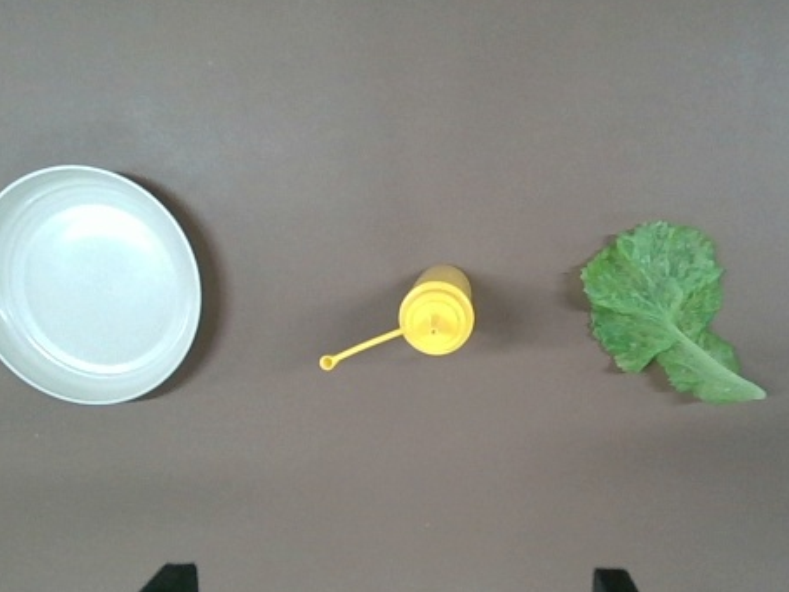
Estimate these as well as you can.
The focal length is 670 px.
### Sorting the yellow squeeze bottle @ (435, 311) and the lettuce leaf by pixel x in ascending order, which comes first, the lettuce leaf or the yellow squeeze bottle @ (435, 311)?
The yellow squeeze bottle.

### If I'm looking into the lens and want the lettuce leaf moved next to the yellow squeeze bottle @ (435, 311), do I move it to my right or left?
Right.

